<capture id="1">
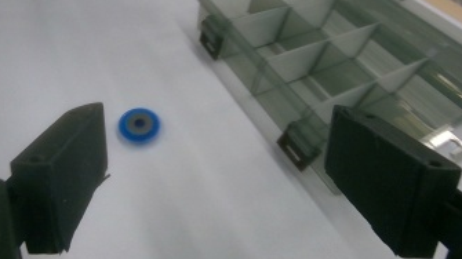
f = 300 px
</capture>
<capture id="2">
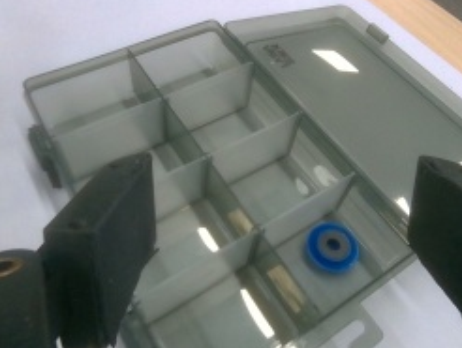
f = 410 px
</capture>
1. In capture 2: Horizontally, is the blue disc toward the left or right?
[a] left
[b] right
[b]
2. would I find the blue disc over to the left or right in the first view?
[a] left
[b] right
[a]
